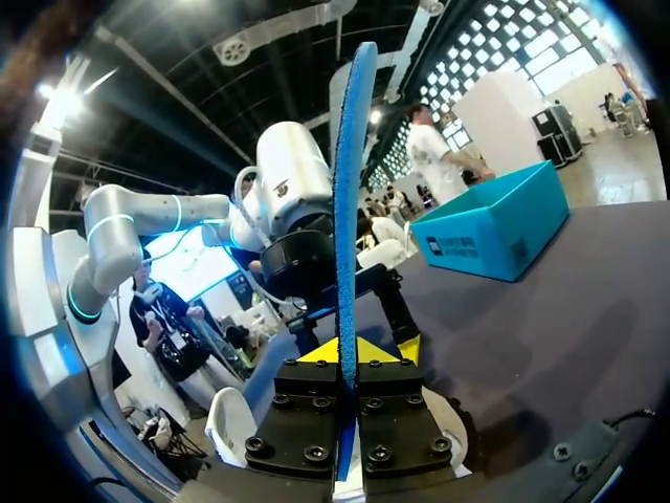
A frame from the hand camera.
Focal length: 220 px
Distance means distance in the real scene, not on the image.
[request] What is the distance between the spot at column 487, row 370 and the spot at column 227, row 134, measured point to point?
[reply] About 625.1 cm apart.
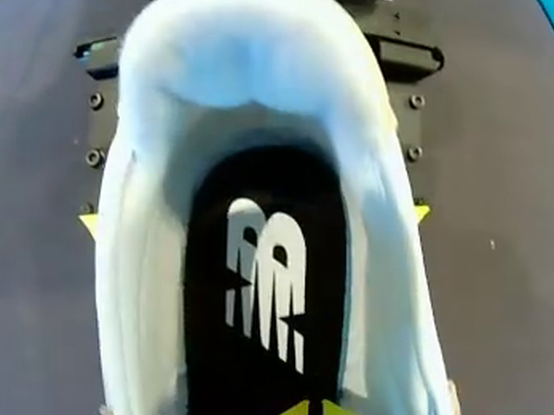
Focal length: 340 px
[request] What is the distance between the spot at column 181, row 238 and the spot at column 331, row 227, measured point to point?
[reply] About 5.1 cm apart.
